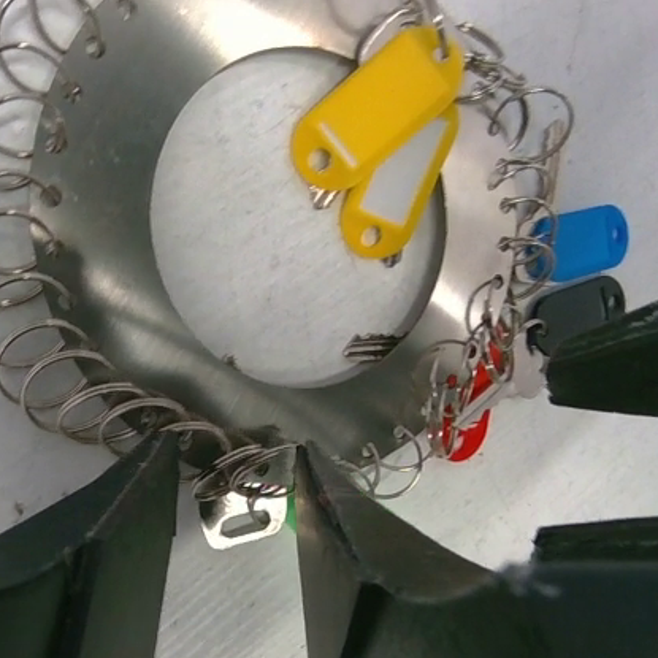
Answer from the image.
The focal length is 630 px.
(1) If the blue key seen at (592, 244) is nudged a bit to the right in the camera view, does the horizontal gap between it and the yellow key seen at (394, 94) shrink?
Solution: no
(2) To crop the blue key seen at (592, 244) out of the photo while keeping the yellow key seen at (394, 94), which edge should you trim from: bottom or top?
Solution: bottom
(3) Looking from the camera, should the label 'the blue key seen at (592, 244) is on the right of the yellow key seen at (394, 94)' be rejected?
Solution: no
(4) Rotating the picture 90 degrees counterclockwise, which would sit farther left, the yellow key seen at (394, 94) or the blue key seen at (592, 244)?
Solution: the yellow key
